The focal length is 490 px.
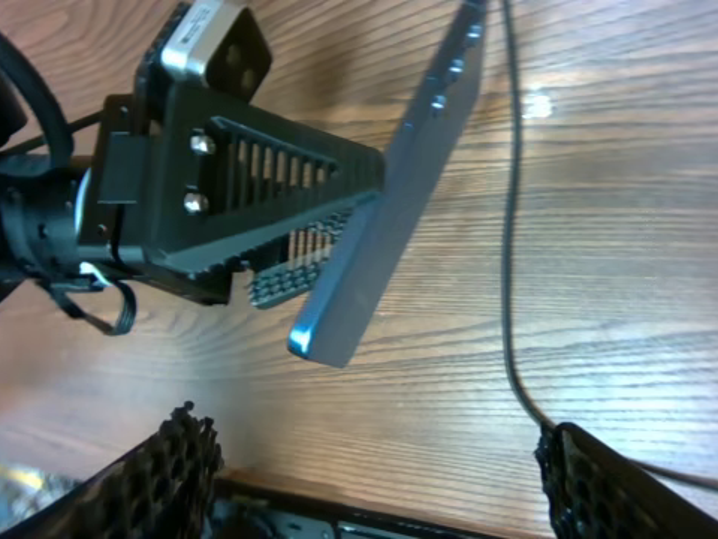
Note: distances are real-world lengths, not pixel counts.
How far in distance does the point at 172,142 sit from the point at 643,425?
34.0cm

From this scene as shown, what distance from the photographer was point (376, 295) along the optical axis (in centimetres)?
22.1

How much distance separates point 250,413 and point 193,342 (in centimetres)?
9.3

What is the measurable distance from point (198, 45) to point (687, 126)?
25.6 cm

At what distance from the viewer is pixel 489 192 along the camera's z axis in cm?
32.1

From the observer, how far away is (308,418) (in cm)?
46.7

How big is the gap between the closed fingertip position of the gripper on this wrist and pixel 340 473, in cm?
41.4

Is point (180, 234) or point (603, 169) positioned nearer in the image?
point (180, 234)

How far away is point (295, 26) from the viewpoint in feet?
1.126

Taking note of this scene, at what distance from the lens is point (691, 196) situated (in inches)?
10.61

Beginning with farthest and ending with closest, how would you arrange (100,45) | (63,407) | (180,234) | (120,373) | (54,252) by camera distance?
1. (63,407)
2. (120,373)
3. (100,45)
4. (54,252)
5. (180,234)

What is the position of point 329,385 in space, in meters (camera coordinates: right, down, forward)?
(-0.026, 0.104, 0.441)

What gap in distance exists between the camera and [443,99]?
0.179 meters

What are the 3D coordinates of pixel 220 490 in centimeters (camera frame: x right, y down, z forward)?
(-15.2, 24.4, 54.5)

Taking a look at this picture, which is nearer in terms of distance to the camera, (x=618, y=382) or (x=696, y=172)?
(x=696, y=172)

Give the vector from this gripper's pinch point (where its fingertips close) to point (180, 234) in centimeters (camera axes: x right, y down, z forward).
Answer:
(-6.2, -4.6, 6.3)

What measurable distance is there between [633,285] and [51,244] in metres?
0.314

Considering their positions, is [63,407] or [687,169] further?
[63,407]

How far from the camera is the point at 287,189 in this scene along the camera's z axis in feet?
0.557

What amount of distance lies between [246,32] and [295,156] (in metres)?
0.088

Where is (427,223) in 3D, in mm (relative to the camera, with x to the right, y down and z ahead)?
(49, -33, 348)

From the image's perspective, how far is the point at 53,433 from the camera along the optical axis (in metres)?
0.698

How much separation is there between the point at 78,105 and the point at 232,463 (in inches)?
15.50

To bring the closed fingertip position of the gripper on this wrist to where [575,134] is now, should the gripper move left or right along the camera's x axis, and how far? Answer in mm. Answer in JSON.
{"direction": "right", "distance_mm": 126}

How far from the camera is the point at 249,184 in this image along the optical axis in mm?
173

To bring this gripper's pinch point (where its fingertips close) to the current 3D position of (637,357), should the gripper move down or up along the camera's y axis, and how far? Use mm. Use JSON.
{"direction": "down", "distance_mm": 24}

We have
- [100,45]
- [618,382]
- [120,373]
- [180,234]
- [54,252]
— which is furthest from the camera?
[120,373]
